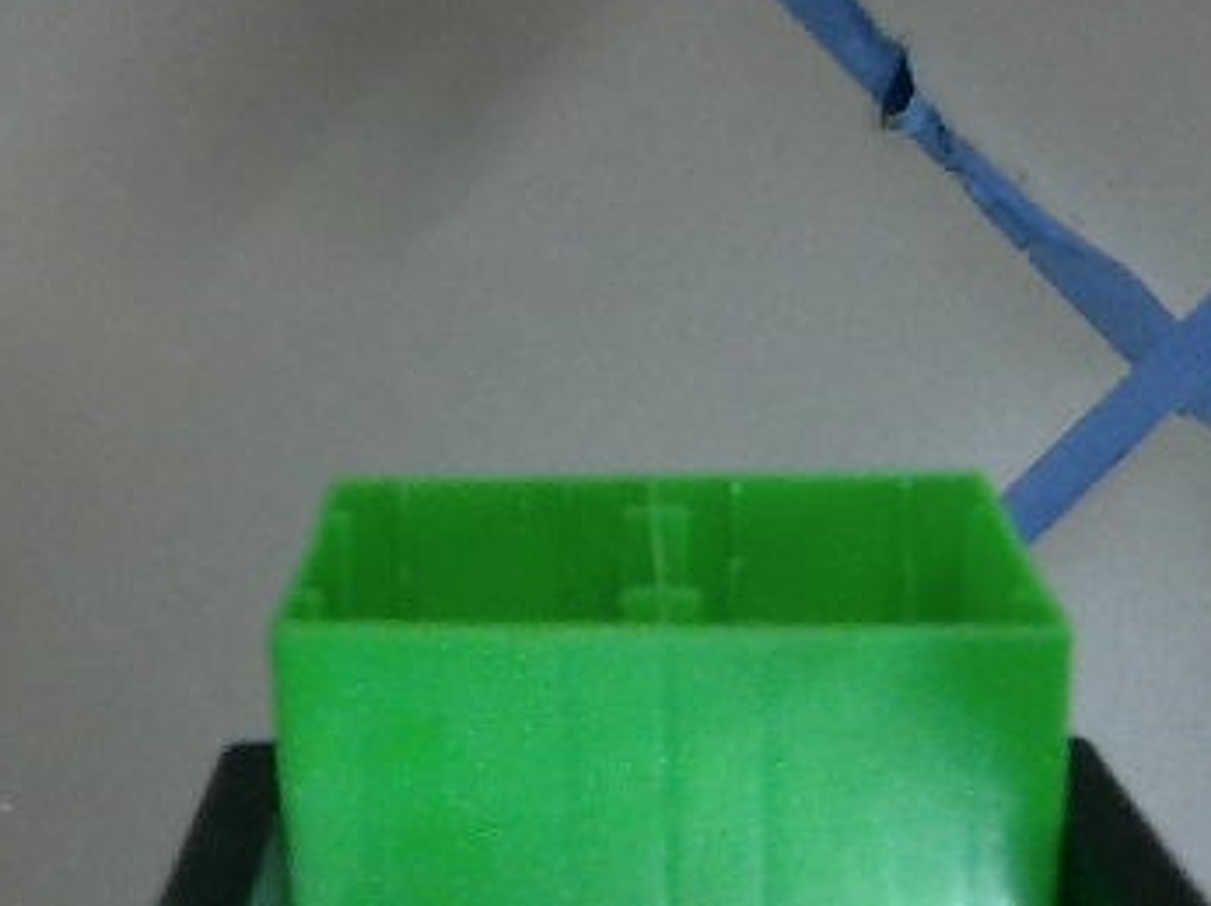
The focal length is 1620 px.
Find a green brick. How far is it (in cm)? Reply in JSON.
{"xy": [645, 753], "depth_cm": 12.8}
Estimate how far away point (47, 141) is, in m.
0.24
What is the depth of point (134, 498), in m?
0.25
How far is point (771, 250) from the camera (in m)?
0.25
